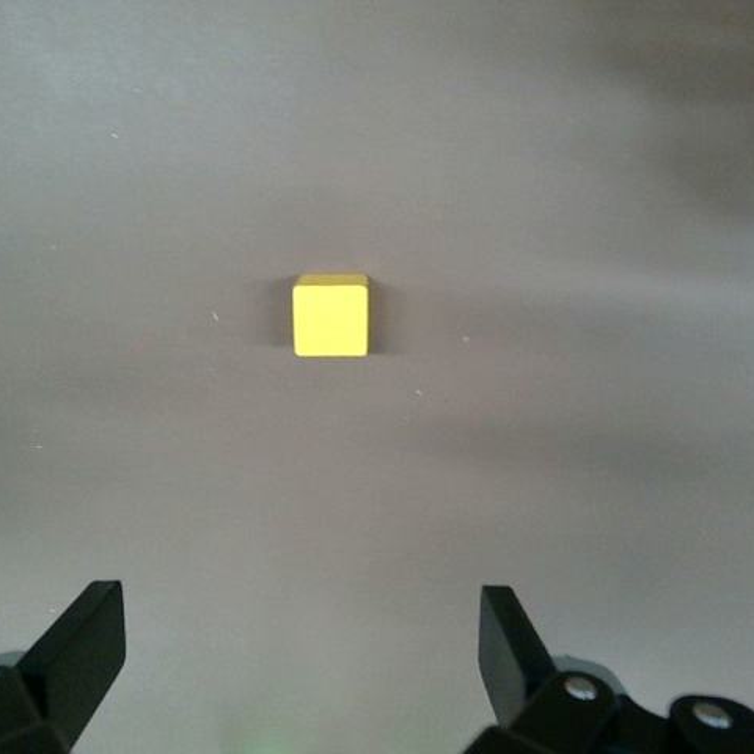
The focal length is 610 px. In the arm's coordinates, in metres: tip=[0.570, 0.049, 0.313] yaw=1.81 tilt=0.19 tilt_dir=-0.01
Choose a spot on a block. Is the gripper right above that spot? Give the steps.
Block: pixel (330, 314)
Going straight down, the gripper lands at: (346, 349)
Gap right in the image ~ -0.011 m
Gap up in the image ~ 0.024 m
Image right, in the arm's axes = (cos(yaw), sin(yaw)) = (cos(1.81), sin(1.81)) = (-0.237, 0.972)
Image up, in the arm's axes = (-sin(yaw), cos(yaw)) = (-0.972, -0.237)
Move = gap right * image right + gap up * image up = -0.011 * (-0.237, 0.972) + 0.024 * (-0.972, -0.237) = (-0.021, -0.016) m
Target = tip + move = (0.570, 0.049) + (-0.021, -0.016) = (0.549, 0.033) m
Length of the move = sqrt((-0.021)**2 + (-0.016)**2) = 0.026 m
Lined up (within 0.02 m)? 0.026 >= 0.02, so no
